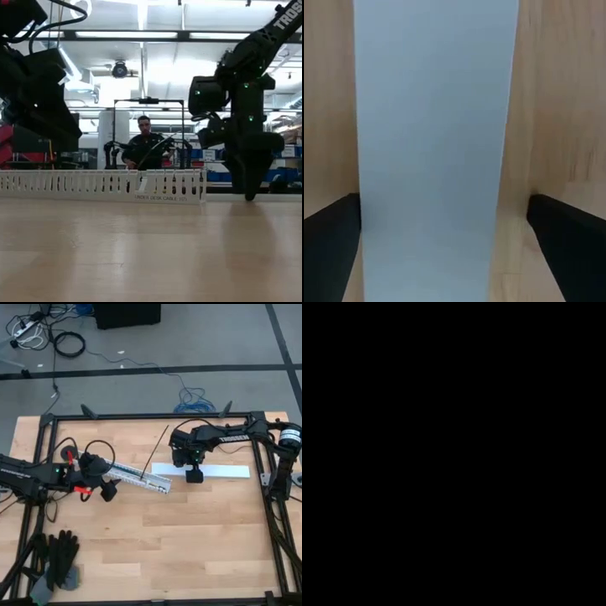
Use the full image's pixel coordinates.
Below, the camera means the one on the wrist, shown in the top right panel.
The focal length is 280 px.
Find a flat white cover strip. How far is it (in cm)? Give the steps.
Location: (433, 129)
Endpoints: (358, 154), (502, 154)
Apparent size = 502 - 358 = 144 px
True size: about 4.4 cm
Depth = focal length * true size / apparent size = 280 * 4.4 / 144 = 8.6 cm
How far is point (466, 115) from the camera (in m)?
0.081
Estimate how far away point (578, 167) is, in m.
0.097
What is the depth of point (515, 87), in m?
0.091
